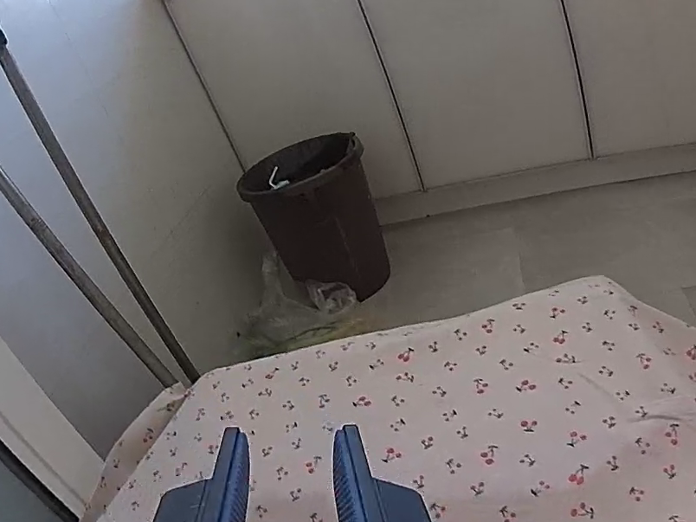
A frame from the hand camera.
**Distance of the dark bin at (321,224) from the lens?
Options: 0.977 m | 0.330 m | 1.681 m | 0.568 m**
0.977 m

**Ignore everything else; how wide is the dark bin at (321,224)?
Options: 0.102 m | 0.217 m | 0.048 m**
0.217 m

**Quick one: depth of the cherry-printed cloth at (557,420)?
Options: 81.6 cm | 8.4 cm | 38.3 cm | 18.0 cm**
38.3 cm

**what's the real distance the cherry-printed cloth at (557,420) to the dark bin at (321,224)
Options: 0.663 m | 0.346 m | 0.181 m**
0.663 m

